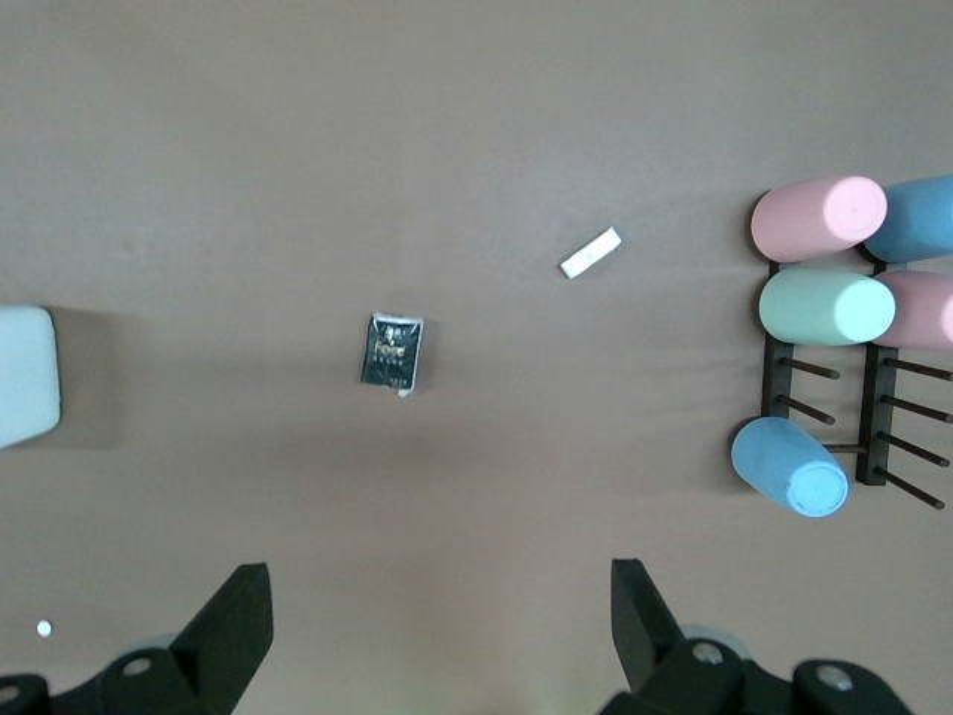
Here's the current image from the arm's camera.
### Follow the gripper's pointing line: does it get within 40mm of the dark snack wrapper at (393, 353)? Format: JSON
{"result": false}

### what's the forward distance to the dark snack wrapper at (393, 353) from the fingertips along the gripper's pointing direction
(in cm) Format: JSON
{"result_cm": 44.1}

